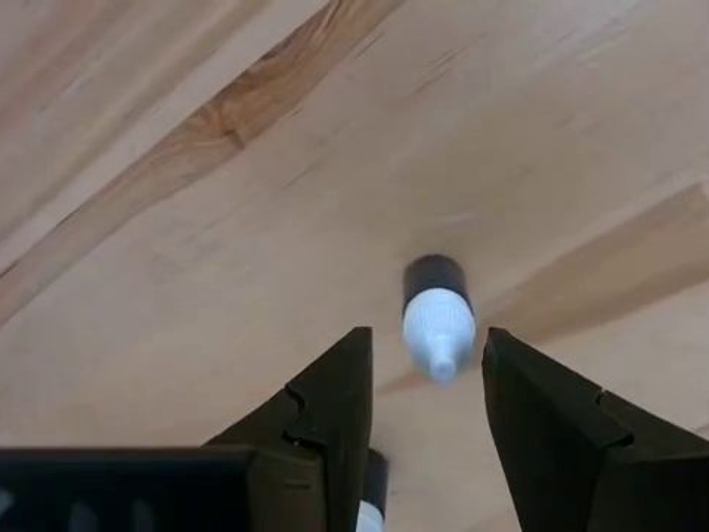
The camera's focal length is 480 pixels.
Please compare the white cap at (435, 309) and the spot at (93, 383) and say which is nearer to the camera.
The white cap at (435, 309)
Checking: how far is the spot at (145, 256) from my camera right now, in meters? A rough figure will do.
0.16 meters
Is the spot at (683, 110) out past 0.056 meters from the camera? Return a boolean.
True
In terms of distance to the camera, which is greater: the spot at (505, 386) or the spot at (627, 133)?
The spot at (627, 133)
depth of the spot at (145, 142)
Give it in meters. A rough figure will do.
0.15 meters
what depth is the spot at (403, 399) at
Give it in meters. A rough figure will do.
0.17 meters
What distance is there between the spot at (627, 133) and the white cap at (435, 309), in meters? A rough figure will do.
0.08 meters
